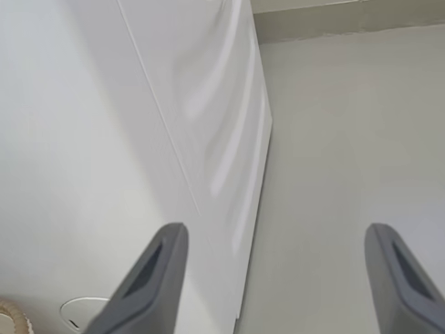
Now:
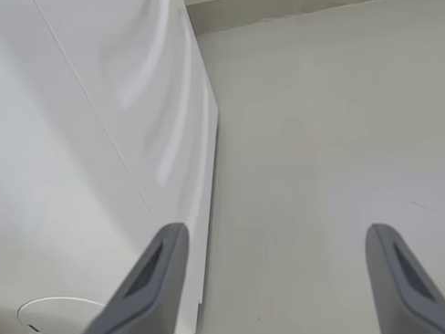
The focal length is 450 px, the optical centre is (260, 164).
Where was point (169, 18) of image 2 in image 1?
[237, 27]
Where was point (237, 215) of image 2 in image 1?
[282, 233]
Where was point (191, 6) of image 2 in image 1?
[258, 15]
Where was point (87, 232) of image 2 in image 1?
[140, 240]
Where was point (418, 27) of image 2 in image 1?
out of view
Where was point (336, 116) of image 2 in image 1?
[391, 141]
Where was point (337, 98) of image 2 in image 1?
[395, 122]
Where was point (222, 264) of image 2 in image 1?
[263, 281]
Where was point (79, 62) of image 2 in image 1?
[154, 72]
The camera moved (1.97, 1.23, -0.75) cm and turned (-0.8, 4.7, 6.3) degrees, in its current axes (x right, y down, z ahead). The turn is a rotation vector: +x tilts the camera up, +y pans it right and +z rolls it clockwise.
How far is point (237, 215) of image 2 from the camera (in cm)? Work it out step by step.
Same point in image 1: (282, 233)
Lens distortion: small
Corrected for the turn = (282, 233) rotated by (0.8, -4.7, -6.3) degrees = (252, 226)
Parallax in x = 252 - 237 = 15 px
Pixels from centre = 252 - 260 = -8 px
Depth = (focal length · move right - pixels from centre · move ahead) / parallax = (450 · 1.97 - (-8) · (-0.75)) / 15 = (886.5 - 6) / 15 = 880.5 / 15 = 58.7 cm
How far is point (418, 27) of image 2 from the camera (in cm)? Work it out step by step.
Same point in image 1: out of view, so can't triangulate
Depth by eye ≈ 83.7 cm
